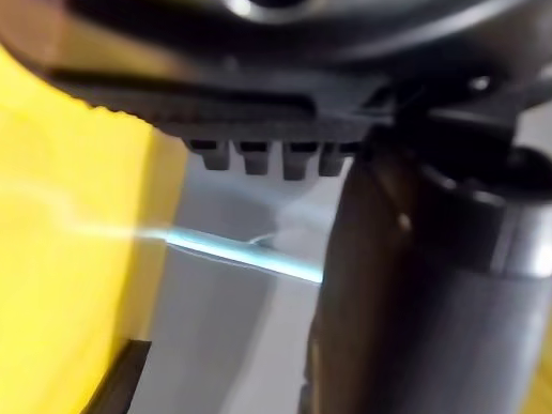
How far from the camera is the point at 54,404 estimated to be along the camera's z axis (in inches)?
10.56

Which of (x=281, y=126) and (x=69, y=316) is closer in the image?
(x=281, y=126)

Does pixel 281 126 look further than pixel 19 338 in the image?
No

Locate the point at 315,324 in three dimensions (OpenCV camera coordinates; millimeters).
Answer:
(10, 29, 78)

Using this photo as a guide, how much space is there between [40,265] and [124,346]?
12.71 inches

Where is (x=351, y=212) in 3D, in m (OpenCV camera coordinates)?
(0.016, 0.001, 0.065)

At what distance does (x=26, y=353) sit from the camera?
205 millimetres

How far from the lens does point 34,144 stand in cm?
16.2

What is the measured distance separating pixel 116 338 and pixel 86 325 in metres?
0.137

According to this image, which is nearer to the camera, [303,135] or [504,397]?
[504,397]

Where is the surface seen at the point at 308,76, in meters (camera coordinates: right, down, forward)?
(0.005, -0.020, 0.049)

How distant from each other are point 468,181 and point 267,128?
0.039 meters

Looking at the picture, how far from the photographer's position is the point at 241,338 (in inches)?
31.03

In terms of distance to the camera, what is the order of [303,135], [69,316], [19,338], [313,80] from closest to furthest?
[313,80]
[303,135]
[19,338]
[69,316]

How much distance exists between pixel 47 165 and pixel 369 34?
0.191 meters

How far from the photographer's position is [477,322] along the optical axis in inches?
1.87

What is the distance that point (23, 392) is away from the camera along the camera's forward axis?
211 mm

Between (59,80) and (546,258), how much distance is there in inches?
3.10

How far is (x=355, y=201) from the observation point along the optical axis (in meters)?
0.064

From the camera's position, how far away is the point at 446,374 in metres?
0.051

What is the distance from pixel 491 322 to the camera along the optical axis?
4.7cm

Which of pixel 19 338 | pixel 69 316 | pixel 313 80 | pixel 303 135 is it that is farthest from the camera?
pixel 69 316
